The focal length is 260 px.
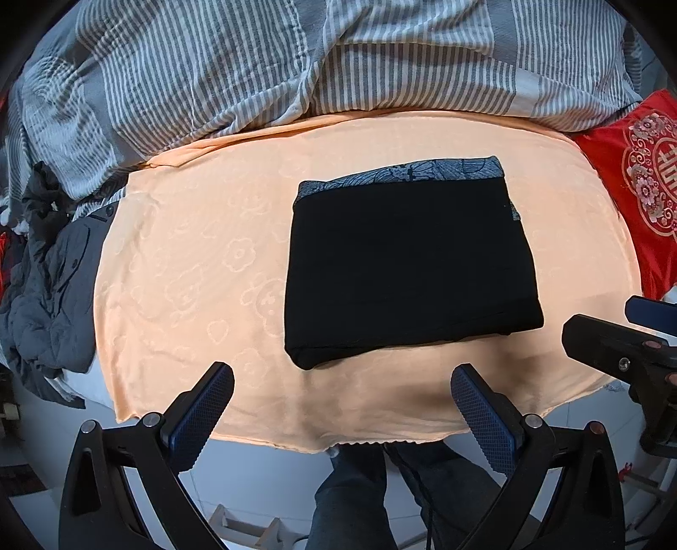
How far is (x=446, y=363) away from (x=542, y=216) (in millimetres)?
260

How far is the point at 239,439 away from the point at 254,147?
439 mm

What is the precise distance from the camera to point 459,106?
329mm

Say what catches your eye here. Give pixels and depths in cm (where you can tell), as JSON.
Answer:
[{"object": "grey-and-white striped duvet", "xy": [262, 64]}, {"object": "folded black pants", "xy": [406, 271], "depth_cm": 23.0}]

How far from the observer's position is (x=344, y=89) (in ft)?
1.052

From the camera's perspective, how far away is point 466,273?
0.714 ft

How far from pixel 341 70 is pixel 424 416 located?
48.9 centimetres

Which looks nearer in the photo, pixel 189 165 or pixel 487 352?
pixel 487 352

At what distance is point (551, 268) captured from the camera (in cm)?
26.6

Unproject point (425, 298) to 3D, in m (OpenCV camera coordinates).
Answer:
(0.074, 0.009, 0.222)

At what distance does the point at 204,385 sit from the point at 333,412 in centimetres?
22.1

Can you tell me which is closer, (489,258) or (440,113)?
(489,258)

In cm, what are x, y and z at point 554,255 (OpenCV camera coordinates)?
(29.7, -4.6, 27.0)

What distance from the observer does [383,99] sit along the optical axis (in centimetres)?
33.0

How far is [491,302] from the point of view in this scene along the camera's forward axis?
0.679 feet

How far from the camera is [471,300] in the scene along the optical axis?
0.694 feet

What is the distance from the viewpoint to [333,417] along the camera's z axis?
274mm
